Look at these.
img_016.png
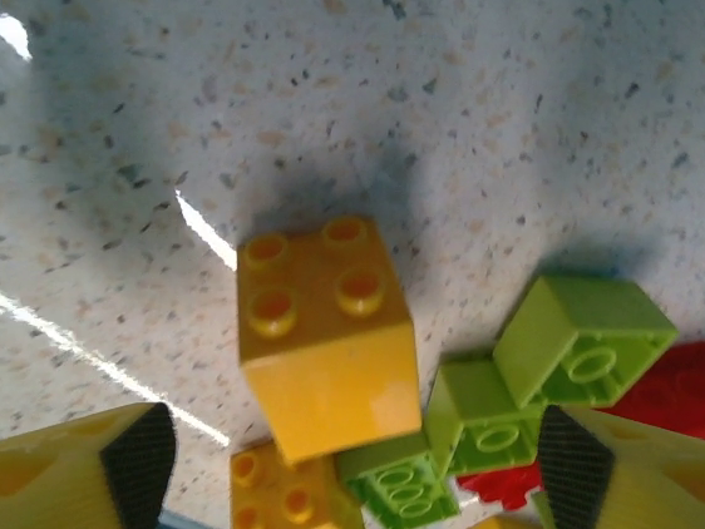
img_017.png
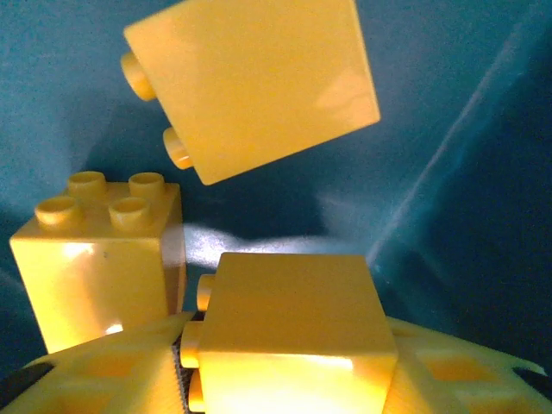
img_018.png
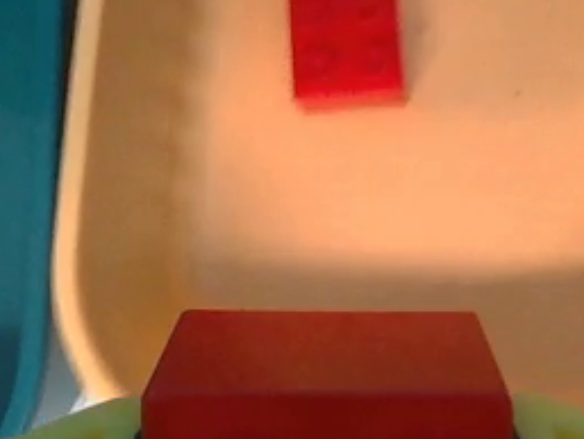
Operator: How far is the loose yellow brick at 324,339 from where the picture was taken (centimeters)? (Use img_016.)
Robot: 8.6 cm
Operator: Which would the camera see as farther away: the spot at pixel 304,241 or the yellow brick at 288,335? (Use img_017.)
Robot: The spot at pixel 304,241
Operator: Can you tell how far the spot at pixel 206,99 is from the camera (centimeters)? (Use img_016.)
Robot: 8.4 cm
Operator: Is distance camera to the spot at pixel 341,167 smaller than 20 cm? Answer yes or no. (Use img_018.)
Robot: No
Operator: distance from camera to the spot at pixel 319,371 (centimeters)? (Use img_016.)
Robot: 8.9 cm
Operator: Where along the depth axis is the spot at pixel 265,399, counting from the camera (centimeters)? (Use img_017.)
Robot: 6.9 cm
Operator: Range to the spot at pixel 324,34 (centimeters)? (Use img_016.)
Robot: 8.1 cm
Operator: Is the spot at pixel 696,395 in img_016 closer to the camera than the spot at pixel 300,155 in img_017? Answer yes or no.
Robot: No
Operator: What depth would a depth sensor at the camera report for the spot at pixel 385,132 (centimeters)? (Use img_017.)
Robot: 10.2 cm
